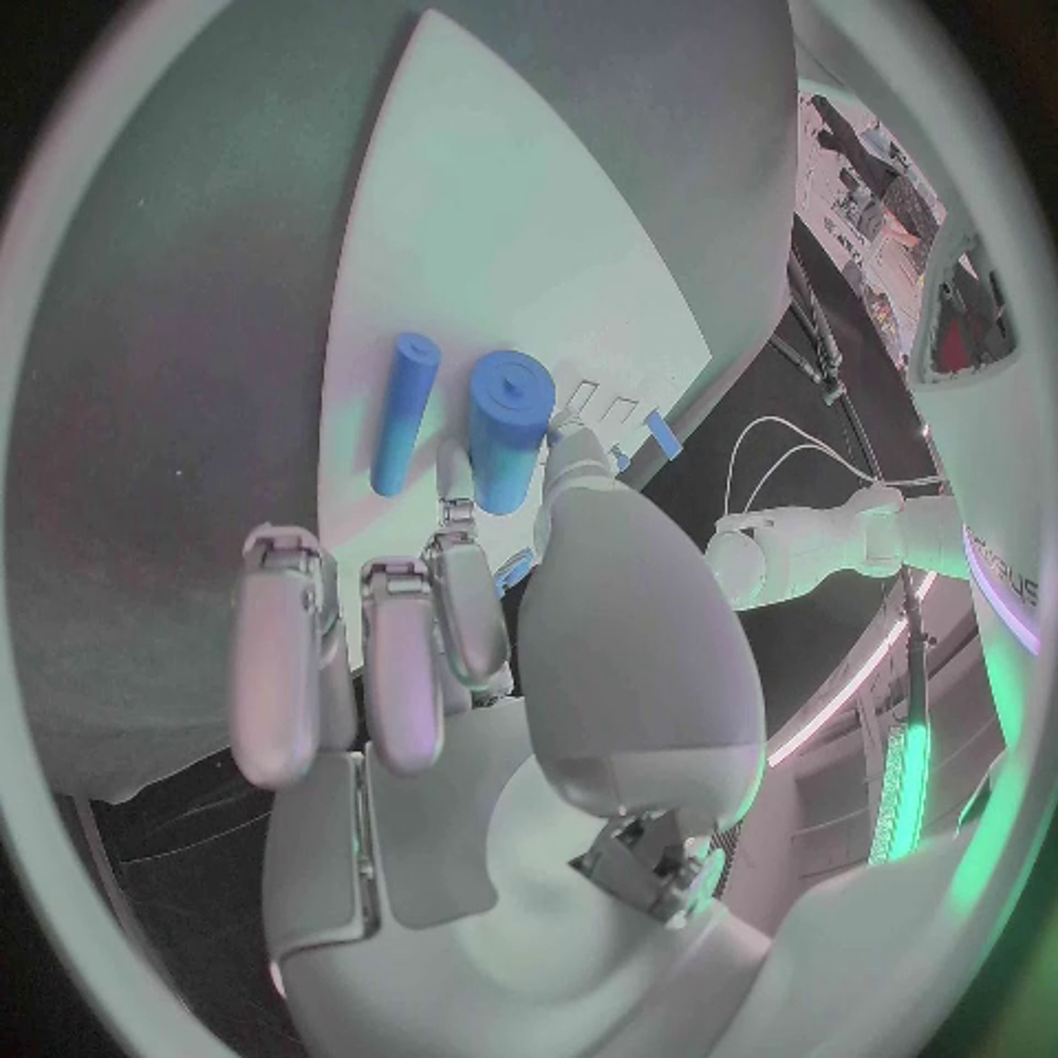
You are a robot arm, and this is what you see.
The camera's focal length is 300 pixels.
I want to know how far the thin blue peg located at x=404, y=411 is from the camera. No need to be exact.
~8 centimetres
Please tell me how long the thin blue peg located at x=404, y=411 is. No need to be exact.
~5 centimetres
